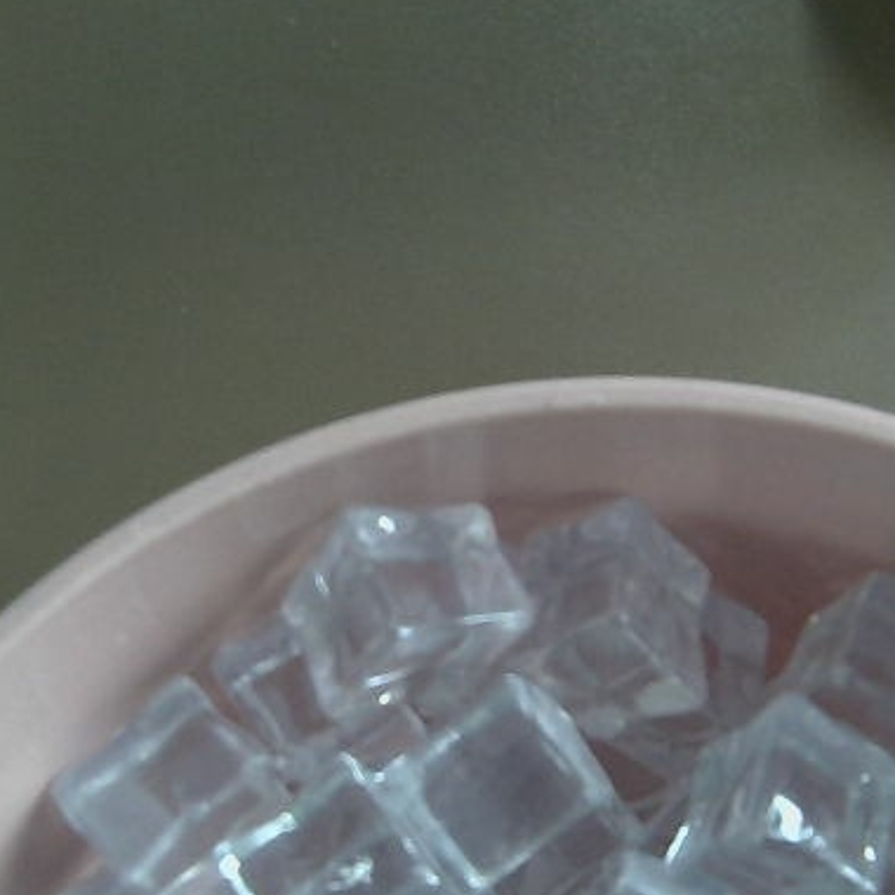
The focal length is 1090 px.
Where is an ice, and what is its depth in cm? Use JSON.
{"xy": [177, 780], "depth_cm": 15.0}
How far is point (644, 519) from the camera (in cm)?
14.9
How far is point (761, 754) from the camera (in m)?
0.15
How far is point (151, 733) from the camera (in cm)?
15.0
